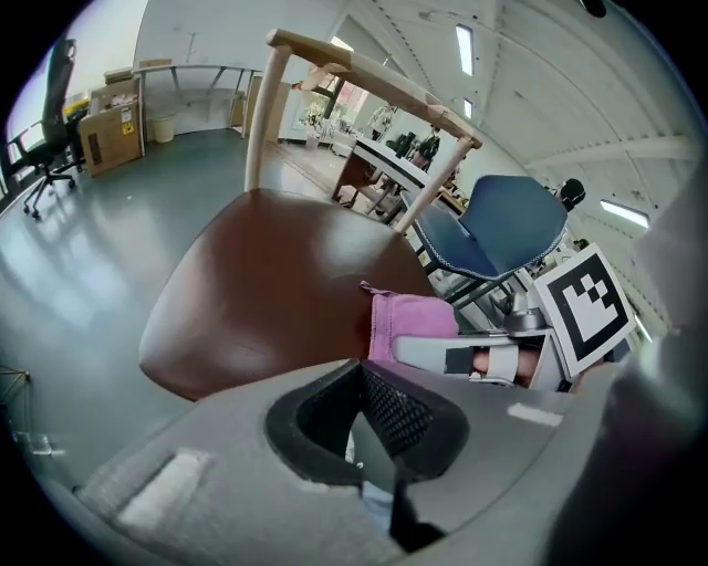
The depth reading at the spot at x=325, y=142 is 275.1 cm.
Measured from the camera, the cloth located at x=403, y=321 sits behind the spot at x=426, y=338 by 3.7 cm.
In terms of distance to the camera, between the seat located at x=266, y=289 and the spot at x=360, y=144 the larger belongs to the spot at x=360, y=144.
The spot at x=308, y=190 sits 111.1 cm from the camera.
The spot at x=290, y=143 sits 223.5 cm from the camera.
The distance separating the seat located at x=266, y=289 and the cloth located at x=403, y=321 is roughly 15.0 cm.
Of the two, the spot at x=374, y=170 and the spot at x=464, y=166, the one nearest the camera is the spot at x=374, y=170.
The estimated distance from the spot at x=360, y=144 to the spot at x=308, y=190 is 48.7 cm.
